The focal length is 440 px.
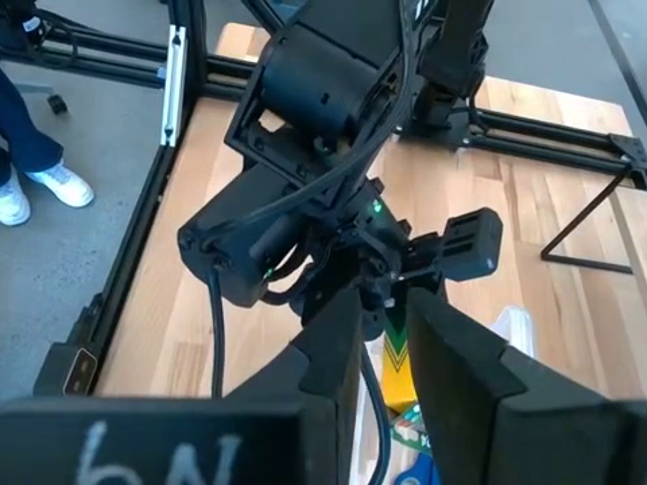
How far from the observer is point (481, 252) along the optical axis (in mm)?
276

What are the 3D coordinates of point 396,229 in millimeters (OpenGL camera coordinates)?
(54, 9, -319)

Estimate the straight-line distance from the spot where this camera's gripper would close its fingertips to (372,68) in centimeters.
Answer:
16.3

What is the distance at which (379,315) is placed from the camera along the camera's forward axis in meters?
0.28

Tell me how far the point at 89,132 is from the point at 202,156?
1321 millimetres

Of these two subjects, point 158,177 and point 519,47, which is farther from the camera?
point 519,47

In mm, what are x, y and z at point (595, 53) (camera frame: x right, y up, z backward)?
(1599, 1114, -2503)

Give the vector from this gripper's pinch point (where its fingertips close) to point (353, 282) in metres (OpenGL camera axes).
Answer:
(0.006, -0.007, -0.168)

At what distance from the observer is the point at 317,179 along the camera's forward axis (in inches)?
9.39

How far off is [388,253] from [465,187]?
0.41 metres

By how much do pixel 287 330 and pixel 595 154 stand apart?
0.60 metres

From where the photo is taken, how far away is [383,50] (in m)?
0.23

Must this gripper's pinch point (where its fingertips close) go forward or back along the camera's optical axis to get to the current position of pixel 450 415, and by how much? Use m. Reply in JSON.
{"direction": "back", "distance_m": 0.033}

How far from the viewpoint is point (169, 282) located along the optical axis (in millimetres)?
502

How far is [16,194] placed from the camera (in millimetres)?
1432

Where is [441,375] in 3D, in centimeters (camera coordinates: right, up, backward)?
(2.2, -2.4, -7.9)

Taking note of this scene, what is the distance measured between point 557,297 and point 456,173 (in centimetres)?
22.9

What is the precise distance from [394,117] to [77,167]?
164.6 centimetres

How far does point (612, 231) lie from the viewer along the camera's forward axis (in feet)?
2.15

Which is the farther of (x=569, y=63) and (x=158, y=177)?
(x=569, y=63)

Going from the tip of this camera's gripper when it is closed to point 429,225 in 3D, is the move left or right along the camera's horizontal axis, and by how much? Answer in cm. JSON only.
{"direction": "right", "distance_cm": 13.4}

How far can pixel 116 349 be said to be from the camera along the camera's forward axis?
456 mm

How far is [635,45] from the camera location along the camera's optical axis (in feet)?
8.63

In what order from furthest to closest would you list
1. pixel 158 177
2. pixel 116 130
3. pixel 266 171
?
pixel 116 130
pixel 158 177
pixel 266 171

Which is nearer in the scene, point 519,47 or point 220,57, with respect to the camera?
point 220,57

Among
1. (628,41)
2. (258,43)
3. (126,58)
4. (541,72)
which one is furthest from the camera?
(628,41)

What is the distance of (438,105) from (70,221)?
1317mm
